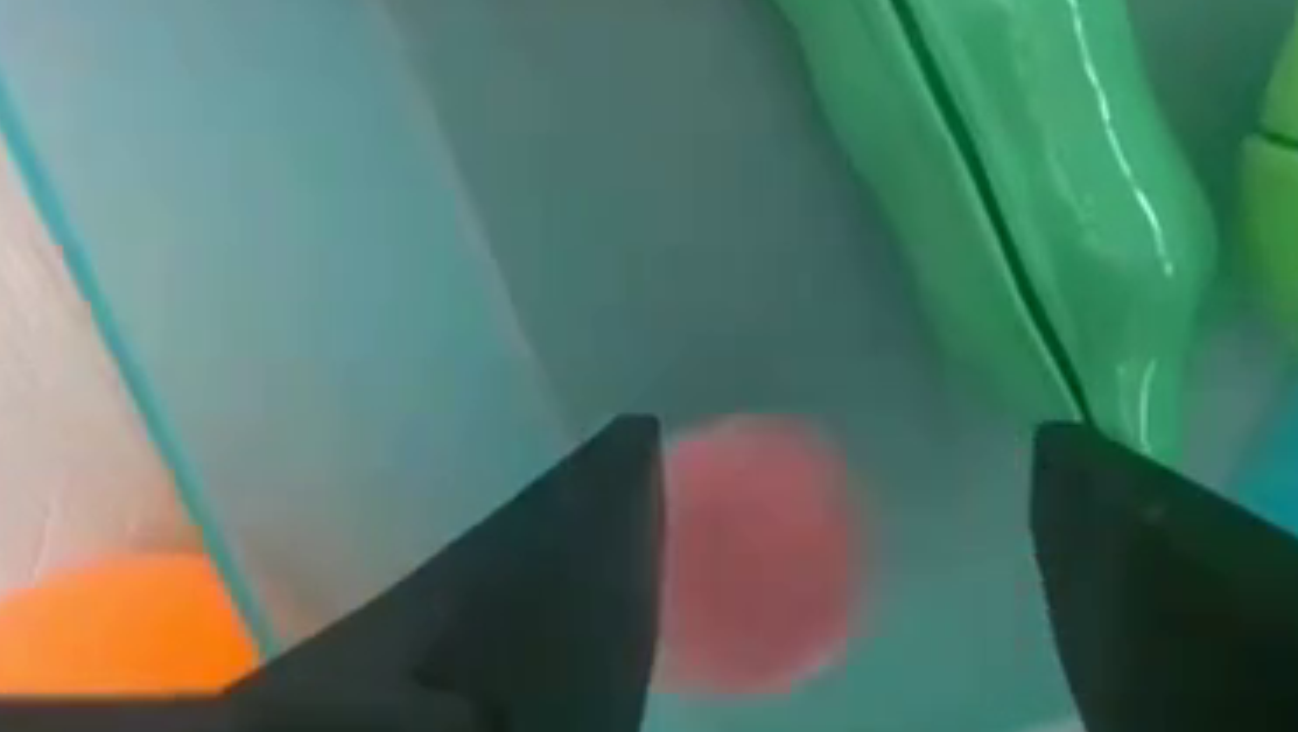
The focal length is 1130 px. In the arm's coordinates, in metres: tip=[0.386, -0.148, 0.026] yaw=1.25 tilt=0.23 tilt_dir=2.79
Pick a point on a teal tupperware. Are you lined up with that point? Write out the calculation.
Teal tupperware: pixel (435, 169)
Where the gripper would land: (814, 415)
Offset right in the picture ≈ -0.047 m
Offset up in the picture ≈ 0.031 m
Picture right, in the arm's axes = (cos(yaw), sin(yaw)) = (cos(1.25), sin(1.25)) = (0.315, 0.949)
Picture up, in the arm's axes = (-sin(yaw), cos(yaw)) = (-0.949, 0.315)
Move = offset right · picture right + offset up · picture up = -0.047 · (0.315, 0.949) + 0.031 · (-0.949, 0.315) = (-0.044, -0.035) m
Target = tip + move = (0.386, -0.148) + (-0.044, -0.035) = (0.342, -0.183) m
Distance to move = √((-0.044)² + (-0.035)²) = 0.056 m
Lined up (within 0.02 m)? 0.056 ≥ 0.02, so no
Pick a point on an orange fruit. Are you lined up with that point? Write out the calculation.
Orange fruit: pixel (124, 628)
Where the gripper would land: (814, 415)
Offset right in the picture ≈ -0.075 m
Offset up in the picture ≈ -0.018 m
Picture right, in the arm's axes = (cos(yaw), sin(yaw)) = (cos(1.25), sin(1.25)) = (0.315, 0.949)
Picture up, in the arm's axes = (-sin(yaw), cos(yaw)) = (-0.949, 0.315)
Move = offset right · picture right + offset up · picture up = -0.075 · (0.315, 0.949) + (-0.018) · (-0.949, 0.315) = (-0.007, -0.077) m
Target = tip + move = (0.386, -0.148) + (-0.007, -0.077) = (0.379, -0.225) m
Distance to move = √((-0.007)² + (-0.077)²) = 0.077 m
Lined up (within 0.02 m)? 0.077 ≥ 0.02, so no
